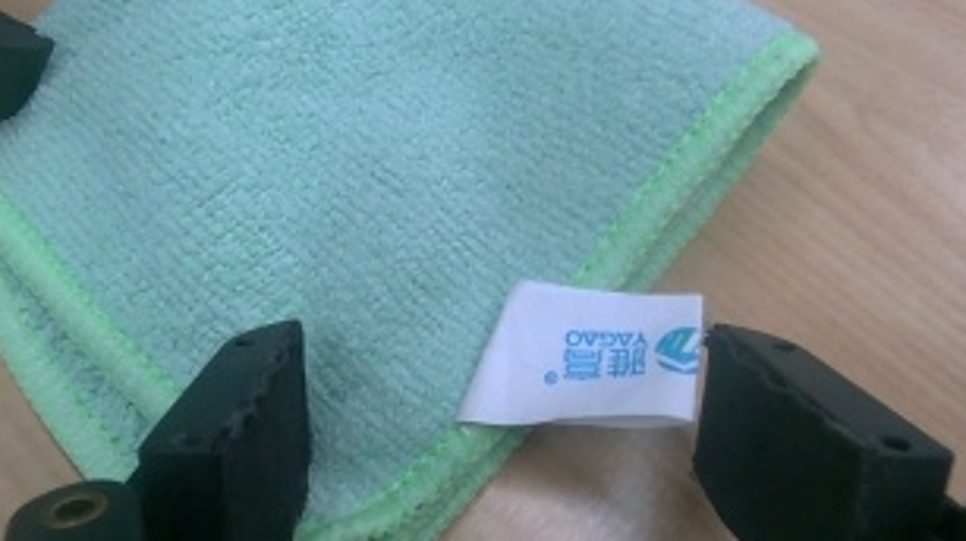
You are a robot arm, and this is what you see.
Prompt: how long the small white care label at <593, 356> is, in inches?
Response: 1.1 inches

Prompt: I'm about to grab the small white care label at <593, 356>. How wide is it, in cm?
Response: 1.8 centimetres

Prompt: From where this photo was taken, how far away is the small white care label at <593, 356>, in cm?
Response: 9.1 centimetres

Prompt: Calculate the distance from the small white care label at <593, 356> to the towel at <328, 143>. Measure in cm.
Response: 6.2 centimetres

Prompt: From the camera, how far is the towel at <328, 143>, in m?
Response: 0.121 metres

